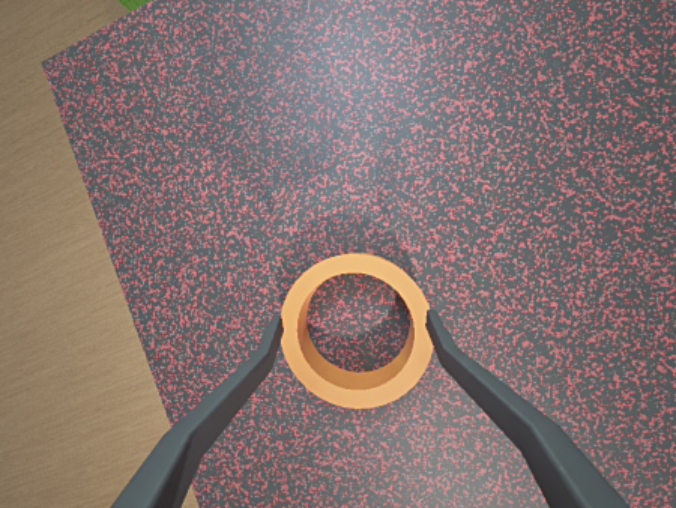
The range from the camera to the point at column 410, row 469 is 194 millimeters.
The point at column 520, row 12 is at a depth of 171 millimeters.
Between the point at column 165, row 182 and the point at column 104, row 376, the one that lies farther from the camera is the point at column 104, row 376.
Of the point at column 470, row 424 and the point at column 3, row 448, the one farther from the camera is the point at column 3, row 448.
